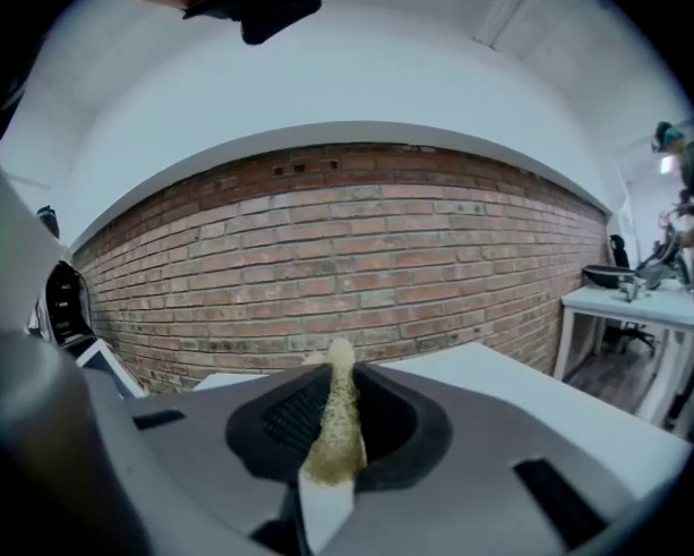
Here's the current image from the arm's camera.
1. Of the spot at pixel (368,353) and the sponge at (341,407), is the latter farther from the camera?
no
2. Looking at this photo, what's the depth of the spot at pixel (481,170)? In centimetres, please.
Roughly 55.0 centimetres.
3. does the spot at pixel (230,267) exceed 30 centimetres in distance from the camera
yes
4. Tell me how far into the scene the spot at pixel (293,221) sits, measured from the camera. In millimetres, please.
515 millimetres.
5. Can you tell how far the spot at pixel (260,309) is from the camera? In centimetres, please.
Close to 51.1 centimetres.
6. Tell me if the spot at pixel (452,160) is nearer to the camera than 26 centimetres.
no
